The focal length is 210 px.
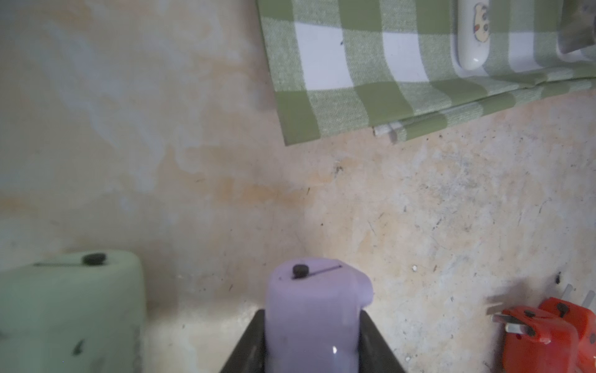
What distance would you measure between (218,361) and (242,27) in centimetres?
14.8

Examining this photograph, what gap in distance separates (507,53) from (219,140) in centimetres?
17.3

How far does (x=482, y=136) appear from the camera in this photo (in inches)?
5.53

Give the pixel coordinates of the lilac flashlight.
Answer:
(311, 310)

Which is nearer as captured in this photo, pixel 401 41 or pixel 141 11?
pixel 141 11

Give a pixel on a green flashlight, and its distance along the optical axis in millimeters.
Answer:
(70,306), 61 millimeters

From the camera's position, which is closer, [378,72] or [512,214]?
[378,72]

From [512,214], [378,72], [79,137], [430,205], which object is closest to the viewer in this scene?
[79,137]

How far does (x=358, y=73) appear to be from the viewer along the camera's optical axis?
0.096m

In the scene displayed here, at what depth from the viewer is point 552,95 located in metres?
0.119

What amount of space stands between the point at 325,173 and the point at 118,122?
91 mm

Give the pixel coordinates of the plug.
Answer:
[317,271]

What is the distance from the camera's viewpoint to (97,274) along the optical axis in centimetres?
6.9

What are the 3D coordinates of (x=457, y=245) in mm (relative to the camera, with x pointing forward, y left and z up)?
(146, -107, -31)

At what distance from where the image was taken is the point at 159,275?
0.093m

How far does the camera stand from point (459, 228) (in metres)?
0.145

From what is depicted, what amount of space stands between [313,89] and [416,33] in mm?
65

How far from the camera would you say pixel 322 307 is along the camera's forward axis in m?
0.066

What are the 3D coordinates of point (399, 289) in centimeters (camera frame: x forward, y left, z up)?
(13.6, -6.1, -5.6)

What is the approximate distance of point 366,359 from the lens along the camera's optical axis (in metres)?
0.073
